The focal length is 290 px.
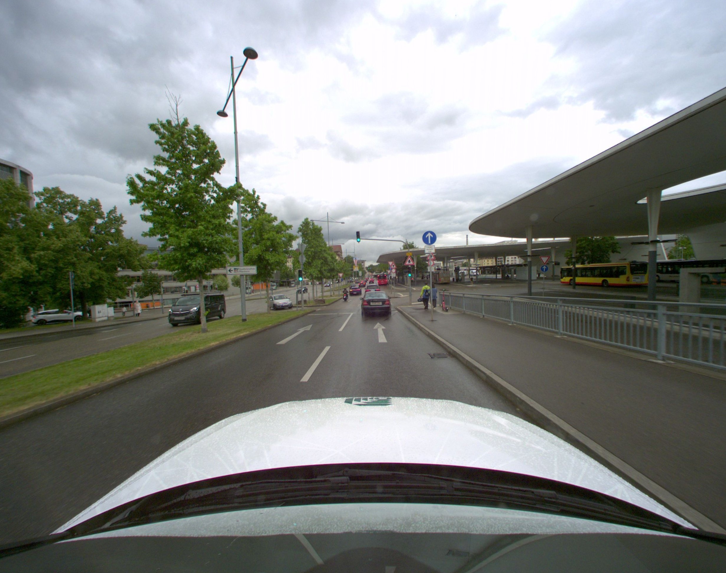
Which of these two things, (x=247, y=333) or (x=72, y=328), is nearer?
(x=247, y=333)

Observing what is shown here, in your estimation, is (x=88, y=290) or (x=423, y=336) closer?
(x=423, y=336)

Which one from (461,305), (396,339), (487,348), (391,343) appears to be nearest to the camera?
(487,348)

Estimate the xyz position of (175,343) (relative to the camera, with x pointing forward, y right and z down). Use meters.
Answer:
(8.75, -5.72, 1.73)

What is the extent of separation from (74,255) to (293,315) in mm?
17800

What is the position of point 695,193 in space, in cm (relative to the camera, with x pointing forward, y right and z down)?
(1915, 2228, -614)

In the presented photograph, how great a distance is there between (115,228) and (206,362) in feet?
98.9

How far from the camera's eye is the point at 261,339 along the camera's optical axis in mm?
9490

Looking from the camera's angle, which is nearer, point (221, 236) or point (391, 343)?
point (391, 343)

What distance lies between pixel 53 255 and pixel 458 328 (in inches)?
1039

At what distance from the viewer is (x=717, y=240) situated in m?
37.7

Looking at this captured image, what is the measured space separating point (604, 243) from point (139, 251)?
5882 centimetres

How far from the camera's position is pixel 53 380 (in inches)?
199

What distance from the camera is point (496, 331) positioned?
27.5 ft

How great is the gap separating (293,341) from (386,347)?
3.04 m

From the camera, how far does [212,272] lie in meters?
11.0

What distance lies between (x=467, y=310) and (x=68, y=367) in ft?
46.8

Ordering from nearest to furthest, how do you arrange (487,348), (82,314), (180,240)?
(487,348)
(180,240)
(82,314)

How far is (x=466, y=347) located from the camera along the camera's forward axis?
21.4 feet

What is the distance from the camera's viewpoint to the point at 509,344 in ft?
21.7

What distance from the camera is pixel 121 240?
27457mm

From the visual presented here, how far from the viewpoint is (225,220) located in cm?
1110

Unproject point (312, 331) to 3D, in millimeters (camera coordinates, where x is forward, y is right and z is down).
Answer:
(10861, -1906, 1693)
